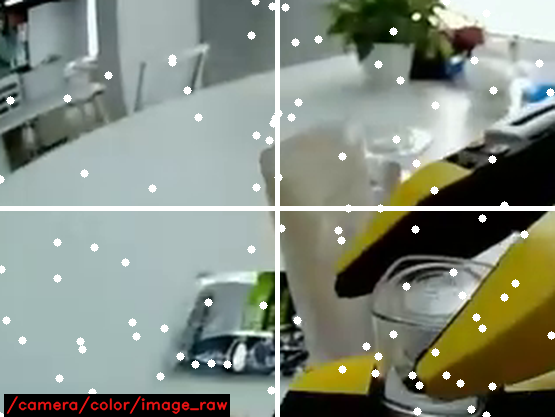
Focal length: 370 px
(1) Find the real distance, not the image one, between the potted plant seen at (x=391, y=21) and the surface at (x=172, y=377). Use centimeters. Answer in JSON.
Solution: {"answer_cm": 90.3}
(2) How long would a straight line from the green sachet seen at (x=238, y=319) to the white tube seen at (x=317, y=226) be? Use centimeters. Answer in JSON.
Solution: {"answer_cm": 20.5}
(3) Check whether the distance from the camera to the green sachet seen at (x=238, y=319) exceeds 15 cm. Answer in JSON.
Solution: {"answer": true}
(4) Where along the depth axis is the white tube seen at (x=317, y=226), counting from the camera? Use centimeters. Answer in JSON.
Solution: {"answer_cm": 12.0}
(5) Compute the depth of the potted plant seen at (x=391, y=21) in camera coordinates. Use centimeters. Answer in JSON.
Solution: {"answer_cm": 83.4}
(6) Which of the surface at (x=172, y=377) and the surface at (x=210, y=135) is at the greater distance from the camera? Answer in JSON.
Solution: {"answer": "surface at (x=210, y=135)"}
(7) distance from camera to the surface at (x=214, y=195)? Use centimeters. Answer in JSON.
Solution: {"answer_cm": 51.0}
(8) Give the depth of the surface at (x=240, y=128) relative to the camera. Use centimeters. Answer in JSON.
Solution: {"answer_cm": 75.3}
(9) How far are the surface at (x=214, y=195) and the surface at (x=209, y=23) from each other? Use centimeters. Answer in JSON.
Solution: {"answer_cm": 303.8}
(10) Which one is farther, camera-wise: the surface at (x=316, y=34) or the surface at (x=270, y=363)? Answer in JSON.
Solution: {"answer": "surface at (x=316, y=34)"}
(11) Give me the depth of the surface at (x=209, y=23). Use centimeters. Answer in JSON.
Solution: {"answer_cm": 303.1}
